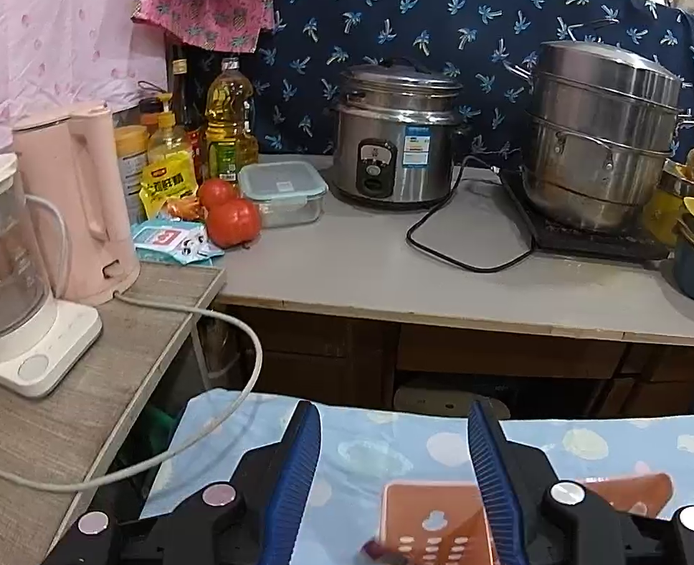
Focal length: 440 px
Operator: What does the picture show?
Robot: A robot's gripper faces a kitchen counter holding a rice cooker, stacked steel pots, a pink kettle, tomatoes and bottles.
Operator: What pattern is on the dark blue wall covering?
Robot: Small palm-tree-like shapes
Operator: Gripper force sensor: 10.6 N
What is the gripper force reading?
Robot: The gripper force sensor reads 10.6 N.
Operator: Of the two, the point at (217, 268) and the pink kettle @ (83, 202), which is closest to the camera?
Robot: Looks like the pink kettle @ (83, 202).
